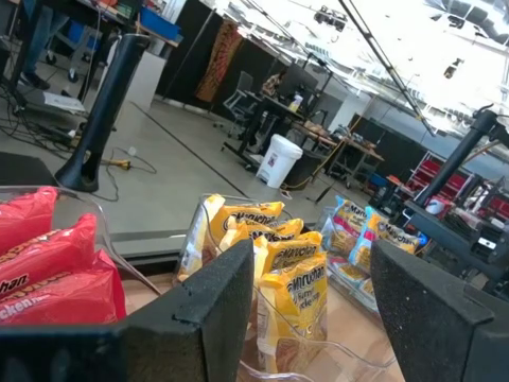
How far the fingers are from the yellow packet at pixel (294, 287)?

23.1 cm

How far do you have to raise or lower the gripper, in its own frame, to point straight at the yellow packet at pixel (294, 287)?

down: 14.1 cm

